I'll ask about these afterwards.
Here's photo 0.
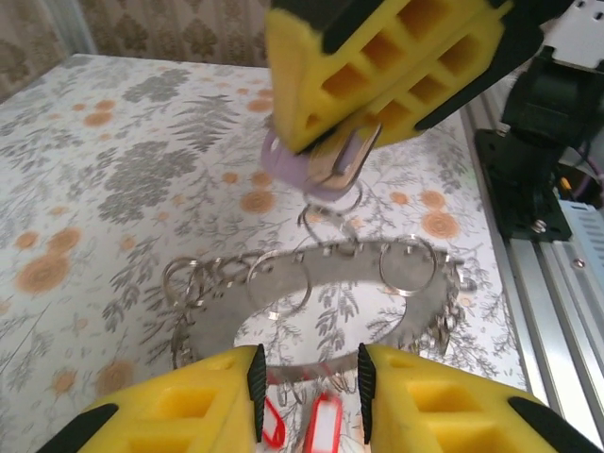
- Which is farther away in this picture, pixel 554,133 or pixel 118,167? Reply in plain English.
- It's pixel 118,167.
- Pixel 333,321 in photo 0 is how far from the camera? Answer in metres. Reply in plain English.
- That's 0.316 m.
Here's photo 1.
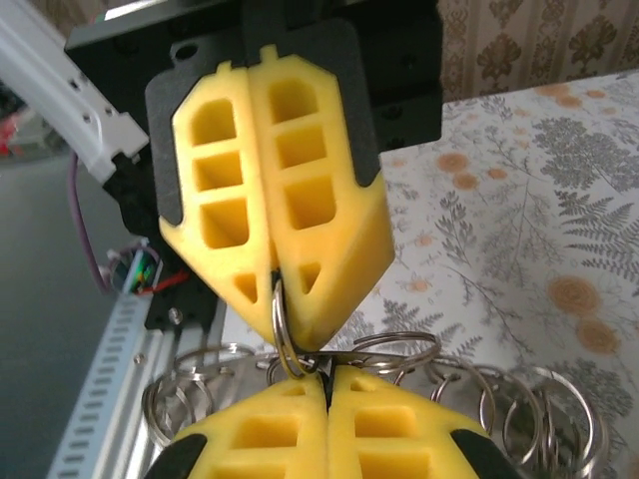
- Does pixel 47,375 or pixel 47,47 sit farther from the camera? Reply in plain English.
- pixel 47,375
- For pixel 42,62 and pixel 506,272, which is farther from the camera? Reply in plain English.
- Pixel 506,272, it's more distant.
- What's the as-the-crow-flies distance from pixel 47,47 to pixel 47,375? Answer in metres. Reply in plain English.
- Around 0.299 m.
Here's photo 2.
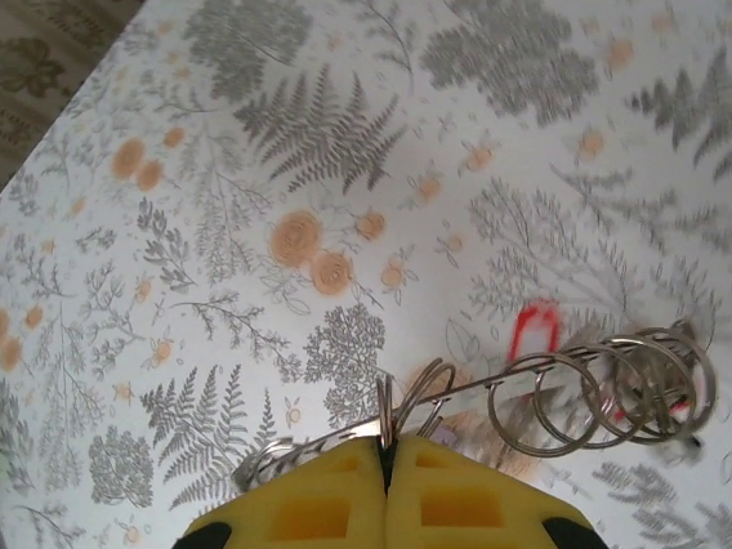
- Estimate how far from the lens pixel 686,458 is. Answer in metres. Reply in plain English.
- That's 0.215 m.
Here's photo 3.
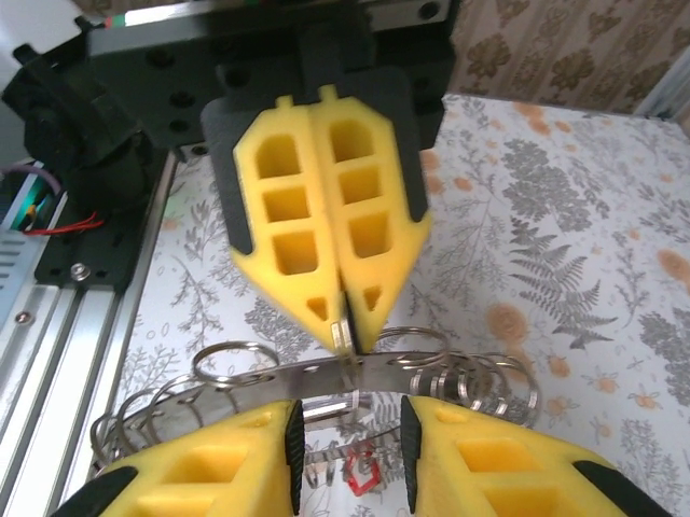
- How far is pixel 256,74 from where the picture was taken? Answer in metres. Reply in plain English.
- Roughly 0.105 m from the viewpoint.
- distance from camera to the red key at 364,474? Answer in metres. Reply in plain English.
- I'd estimate 0.295 m.
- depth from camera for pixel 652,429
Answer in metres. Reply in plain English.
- 0.350 m, roughly.
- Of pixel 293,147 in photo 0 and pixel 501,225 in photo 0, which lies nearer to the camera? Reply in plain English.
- It looks like pixel 293,147 in photo 0 is nearer.
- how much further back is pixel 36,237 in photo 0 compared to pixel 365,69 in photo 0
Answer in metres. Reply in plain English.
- 0.285 m behind.
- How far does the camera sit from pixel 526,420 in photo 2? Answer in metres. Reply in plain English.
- It's 0.248 m away.
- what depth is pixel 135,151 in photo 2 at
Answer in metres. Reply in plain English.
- It's roughly 0.455 m from the lens.
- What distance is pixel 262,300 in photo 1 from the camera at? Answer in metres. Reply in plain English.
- Around 0.080 m.
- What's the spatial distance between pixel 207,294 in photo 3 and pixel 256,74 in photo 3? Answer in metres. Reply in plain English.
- Roughly 0.279 m.
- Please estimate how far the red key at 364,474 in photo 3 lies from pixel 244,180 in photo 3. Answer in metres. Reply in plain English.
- 0.262 m
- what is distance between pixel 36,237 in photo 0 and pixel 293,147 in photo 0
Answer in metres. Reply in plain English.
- Estimated: 0.385 m.
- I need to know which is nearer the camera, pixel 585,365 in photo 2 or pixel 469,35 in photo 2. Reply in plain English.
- Pixel 585,365 in photo 2 is closer.
